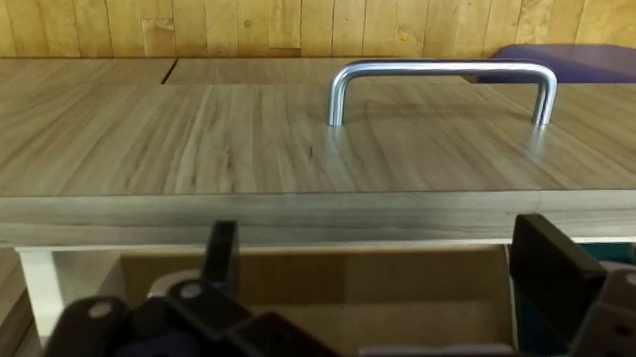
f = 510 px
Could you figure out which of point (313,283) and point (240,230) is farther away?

point (313,283)

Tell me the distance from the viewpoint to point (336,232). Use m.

approx. 0.187 meters

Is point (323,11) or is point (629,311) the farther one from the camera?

point (323,11)

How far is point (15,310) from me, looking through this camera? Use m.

approx. 0.258 meters

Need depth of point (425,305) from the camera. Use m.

approx. 0.318 meters

